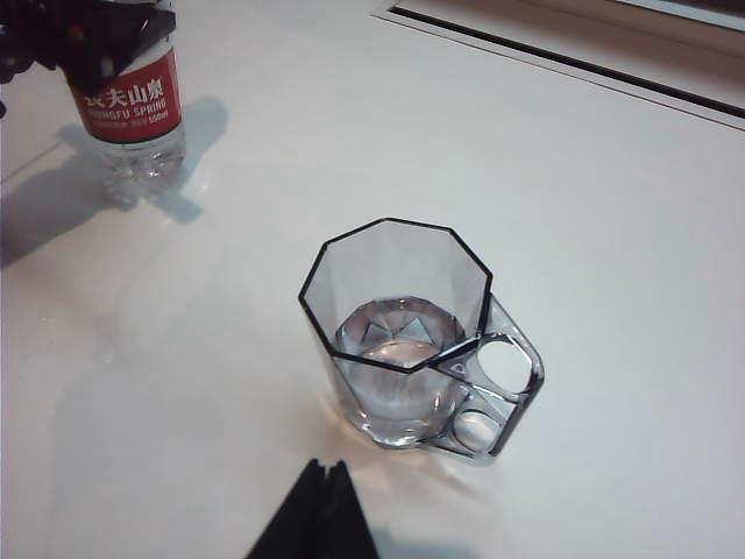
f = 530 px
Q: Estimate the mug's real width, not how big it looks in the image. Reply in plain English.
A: The estimated width of the mug is 78 mm.
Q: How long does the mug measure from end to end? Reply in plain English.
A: Tip to tip, the mug measures about 127 mm.
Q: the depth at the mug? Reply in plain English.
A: Along the camera's viewing axis, the mug is 278 mm out.
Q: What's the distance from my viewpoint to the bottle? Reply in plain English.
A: The camera depth at the bottle is 333 mm.
